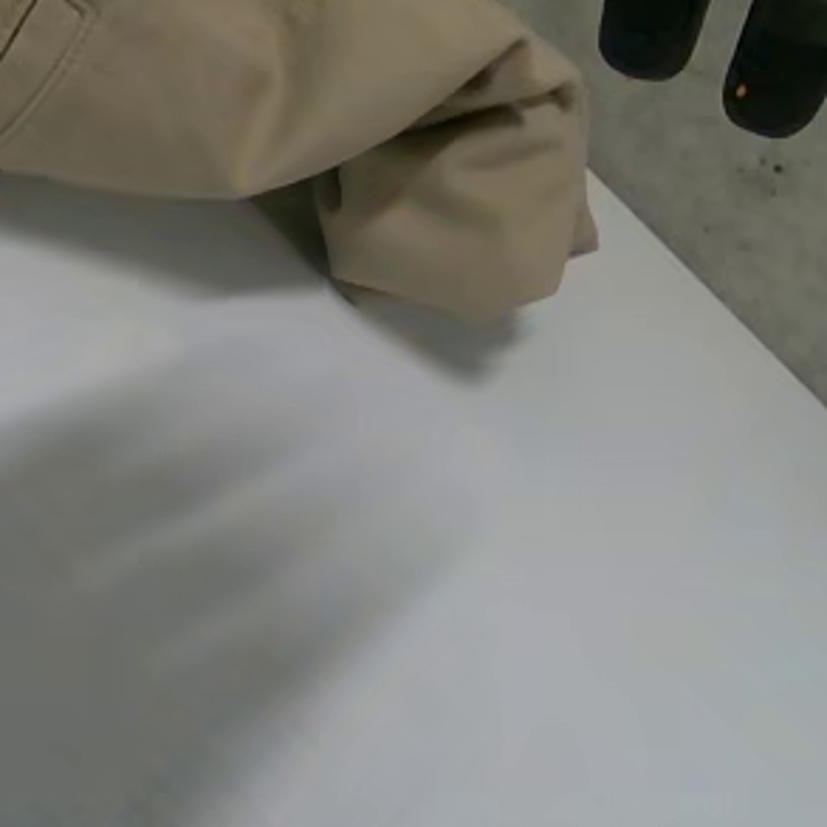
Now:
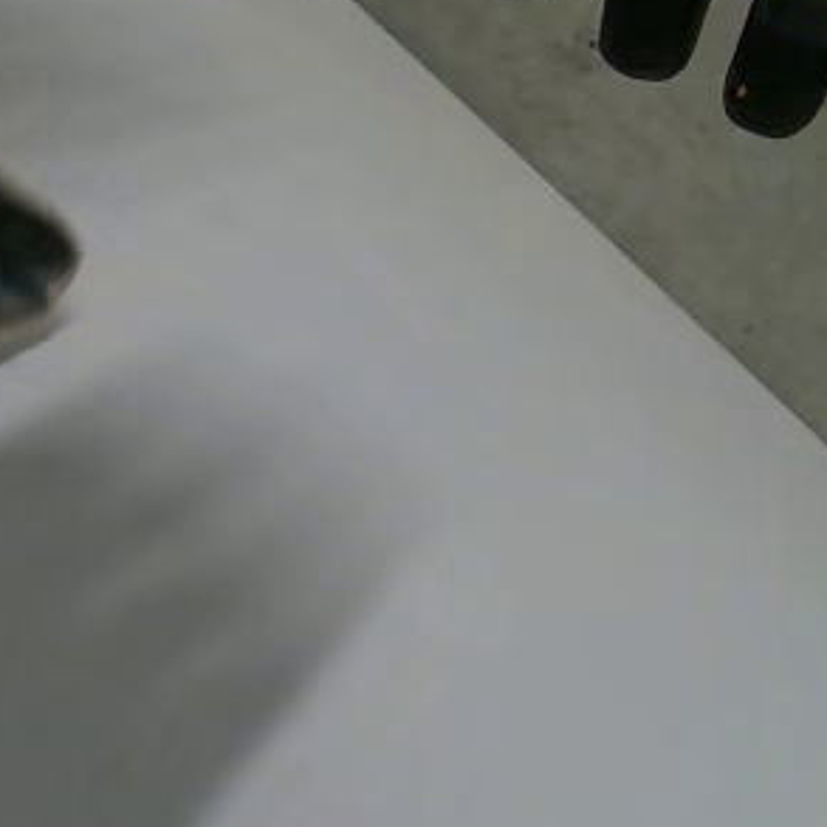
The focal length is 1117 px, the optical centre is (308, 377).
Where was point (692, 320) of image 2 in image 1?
out of view
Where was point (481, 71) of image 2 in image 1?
[659, 188]
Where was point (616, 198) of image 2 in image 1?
[795, 324]
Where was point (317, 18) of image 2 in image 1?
hidden
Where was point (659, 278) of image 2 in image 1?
out of view
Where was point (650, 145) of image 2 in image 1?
out of view
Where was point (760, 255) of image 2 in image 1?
out of view
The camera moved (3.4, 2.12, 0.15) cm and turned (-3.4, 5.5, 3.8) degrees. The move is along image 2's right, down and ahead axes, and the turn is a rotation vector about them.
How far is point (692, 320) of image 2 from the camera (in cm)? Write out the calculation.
Same point in image 1: out of view, so can't triangulate
Depth ≈ 68.0 cm
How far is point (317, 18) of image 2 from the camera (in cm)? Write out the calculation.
Same point in image 1: hidden, so can't triangulate
Depth ≈ 63.0 cm
